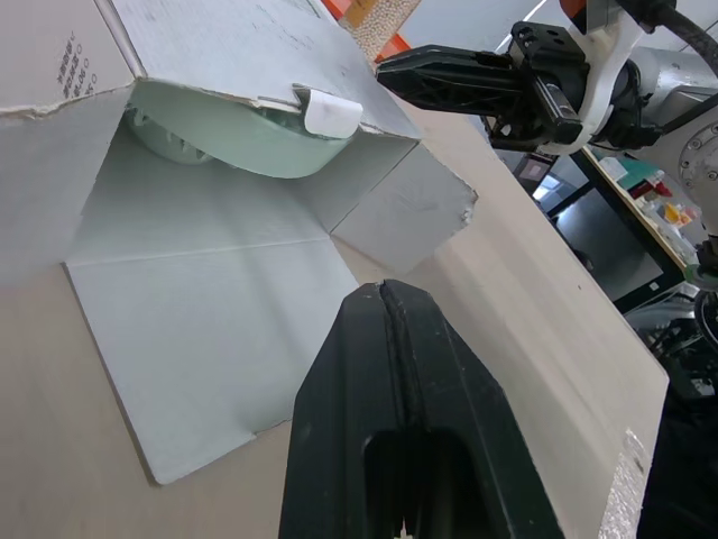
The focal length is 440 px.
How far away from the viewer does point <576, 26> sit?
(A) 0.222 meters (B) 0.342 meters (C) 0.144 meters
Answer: (A)
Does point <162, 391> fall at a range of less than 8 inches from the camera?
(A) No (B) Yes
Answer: (B)
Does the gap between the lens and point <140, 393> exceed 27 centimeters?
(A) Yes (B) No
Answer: (B)
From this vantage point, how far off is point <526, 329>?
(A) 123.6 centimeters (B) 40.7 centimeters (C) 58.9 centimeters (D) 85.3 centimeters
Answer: (B)
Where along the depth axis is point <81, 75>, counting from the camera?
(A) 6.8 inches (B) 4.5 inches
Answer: (B)
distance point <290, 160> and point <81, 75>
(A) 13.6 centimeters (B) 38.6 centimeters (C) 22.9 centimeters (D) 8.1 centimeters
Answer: (D)
